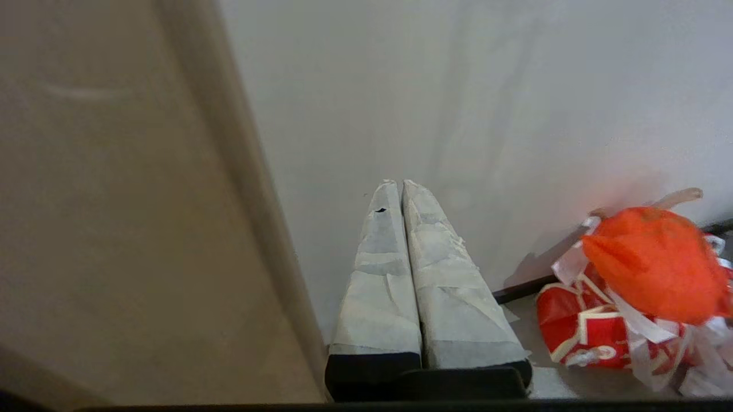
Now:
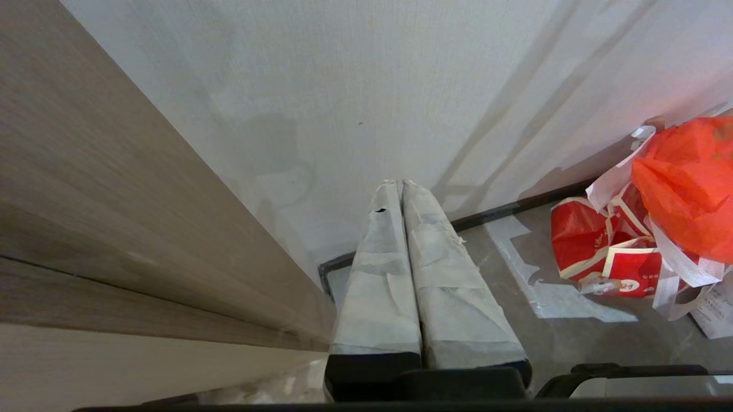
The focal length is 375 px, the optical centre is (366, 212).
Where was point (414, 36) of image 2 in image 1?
[397, 132]
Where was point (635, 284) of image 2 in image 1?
[612, 350]
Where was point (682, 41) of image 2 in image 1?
[586, 146]
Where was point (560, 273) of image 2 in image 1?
[551, 357]
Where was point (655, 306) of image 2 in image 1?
[635, 375]
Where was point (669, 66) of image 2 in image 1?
[586, 165]
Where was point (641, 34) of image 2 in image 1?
[552, 139]
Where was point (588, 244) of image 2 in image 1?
[569, 324]
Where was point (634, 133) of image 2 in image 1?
[585, 222]
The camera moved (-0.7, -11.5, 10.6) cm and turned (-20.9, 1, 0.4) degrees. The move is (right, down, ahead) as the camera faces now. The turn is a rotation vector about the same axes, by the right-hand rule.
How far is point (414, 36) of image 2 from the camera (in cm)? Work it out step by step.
Match in image 1: (397, 132)
Lens distortion: small
With the camera's turn undone = (397, 132) rotated by (20.9, -1, -0.4) degrees = (394, -31)
Shift in y = -31 - 36 = -67 px
Pixels from centre = -31 - 212 = -243 px
Depth = (focal length * move down - pixels from centre * move ahead) / shift = (375 * (-11.5) - (-243) * 10.6) / (-67) = (-4312.5 - (-2575.8)) / (-67) = -1736.7 / (-67) = 25.9 cm
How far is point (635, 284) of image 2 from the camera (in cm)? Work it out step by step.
Match in image 1: (612, 350)
Lens distortion: small
With the camera's turn undone = (612, 350) rotated by (20.9, -1, -0.4) degrees = (589, 205)
Shift in y = 205 - 284 = -79 px
Pixels from centre = 205 - 212 = -7 px
Depth = (focal length * move down - pixels from centre * move ahead) / shift = (375 * (-11.5) - (-7) * 10.6) / (-79) = (-4312.5 - (-74.2)) / (-79) = -4238.3 / (-79) = 53.6 cm
